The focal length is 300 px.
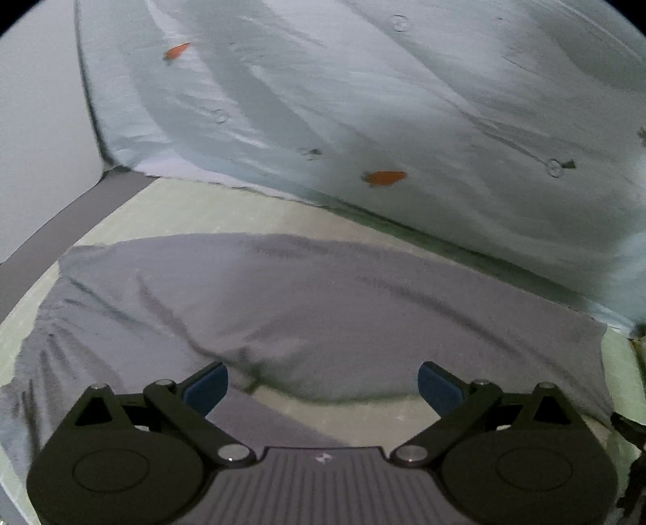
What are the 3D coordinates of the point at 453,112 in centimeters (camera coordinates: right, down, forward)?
(17.3, -24.3, 33.7)

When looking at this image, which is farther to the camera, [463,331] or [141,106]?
[141,106]

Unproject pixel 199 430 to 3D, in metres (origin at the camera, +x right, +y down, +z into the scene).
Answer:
(-0.033, 0.036, 0.066)

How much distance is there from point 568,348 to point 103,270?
0.77 m

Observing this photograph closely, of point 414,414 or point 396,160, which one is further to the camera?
point 396,160

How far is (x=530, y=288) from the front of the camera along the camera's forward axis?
484 millimetres

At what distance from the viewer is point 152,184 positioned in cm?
53.5

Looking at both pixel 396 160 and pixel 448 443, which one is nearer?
pixel 448 443

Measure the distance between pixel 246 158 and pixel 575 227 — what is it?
60.4 centimetres

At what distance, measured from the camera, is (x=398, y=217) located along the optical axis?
1.615ft

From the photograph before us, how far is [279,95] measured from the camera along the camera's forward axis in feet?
1.28

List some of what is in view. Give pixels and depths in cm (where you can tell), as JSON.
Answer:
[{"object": "grey garment", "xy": [323, 307], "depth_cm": 37.8}, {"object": "pale wall", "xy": [40, 101]}, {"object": "pale green checked sheet", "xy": [351, 416], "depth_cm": 29.1}, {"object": "light blue-green quilt", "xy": [383, 101], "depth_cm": 35.5}]

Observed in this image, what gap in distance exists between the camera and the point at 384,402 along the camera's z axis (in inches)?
12.03

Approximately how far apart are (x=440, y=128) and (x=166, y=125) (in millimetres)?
532

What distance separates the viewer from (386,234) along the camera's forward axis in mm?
506

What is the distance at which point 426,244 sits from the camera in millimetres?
502

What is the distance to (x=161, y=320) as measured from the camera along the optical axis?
33.6cm

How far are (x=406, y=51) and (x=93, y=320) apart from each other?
0.55 metres
